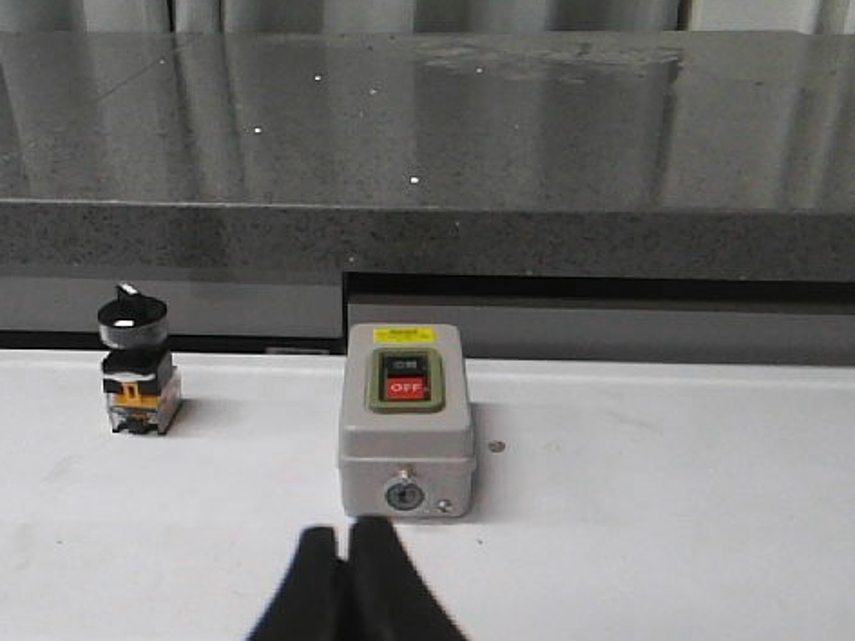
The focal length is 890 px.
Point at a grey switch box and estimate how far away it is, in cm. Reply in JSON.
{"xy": [404, 422], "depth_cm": 38.3}
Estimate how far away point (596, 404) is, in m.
0.486
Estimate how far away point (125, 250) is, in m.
0.510
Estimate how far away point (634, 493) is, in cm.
41.8
